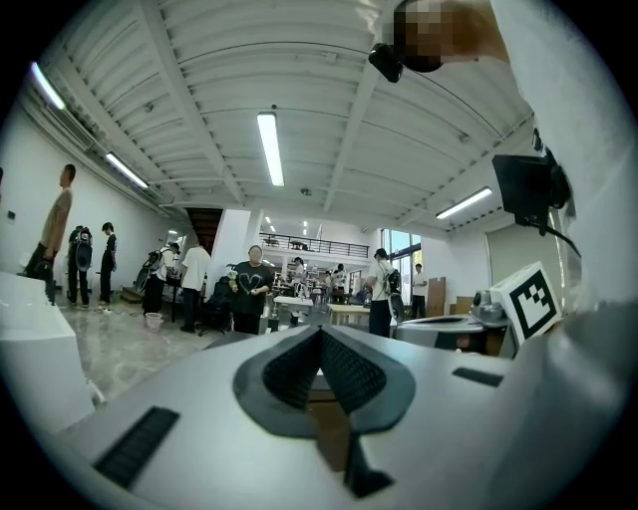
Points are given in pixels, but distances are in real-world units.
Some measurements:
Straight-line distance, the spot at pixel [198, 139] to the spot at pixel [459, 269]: 5.37 m.
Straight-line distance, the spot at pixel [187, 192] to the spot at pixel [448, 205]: 5.29 m.
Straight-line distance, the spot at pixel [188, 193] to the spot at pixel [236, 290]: 2.66 m.
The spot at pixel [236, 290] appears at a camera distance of 1.67 m.
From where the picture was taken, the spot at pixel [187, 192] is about 2.47 m away.
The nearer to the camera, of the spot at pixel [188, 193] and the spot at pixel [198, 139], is the spot at pixel [198, 139].
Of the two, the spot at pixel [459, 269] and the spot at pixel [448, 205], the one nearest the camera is the spot at pixel [448, 205].
